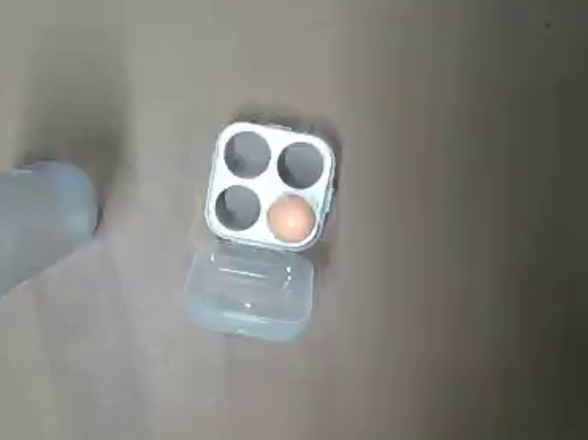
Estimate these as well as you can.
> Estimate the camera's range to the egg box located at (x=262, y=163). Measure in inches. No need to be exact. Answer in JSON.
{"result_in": 22}
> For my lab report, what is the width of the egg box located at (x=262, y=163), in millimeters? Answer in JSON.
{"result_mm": 109}
